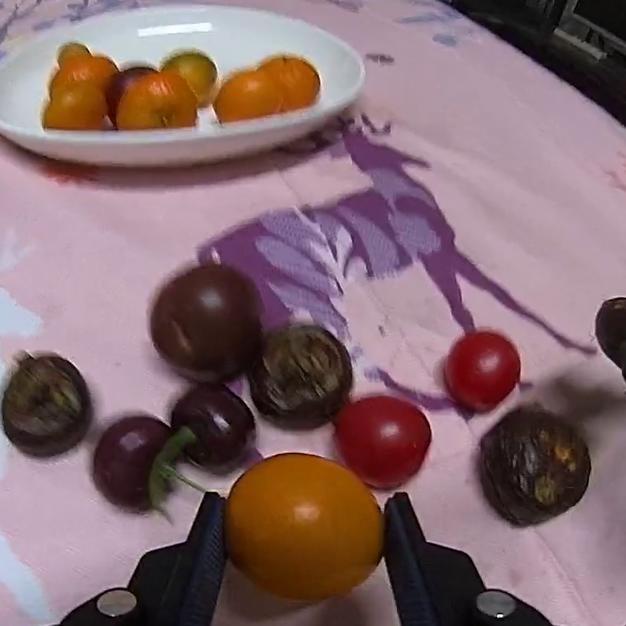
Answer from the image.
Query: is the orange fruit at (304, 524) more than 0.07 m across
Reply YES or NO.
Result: NO
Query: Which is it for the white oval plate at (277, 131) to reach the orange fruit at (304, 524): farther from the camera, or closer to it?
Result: closer
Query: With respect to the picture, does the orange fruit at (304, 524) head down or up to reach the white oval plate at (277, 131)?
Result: up
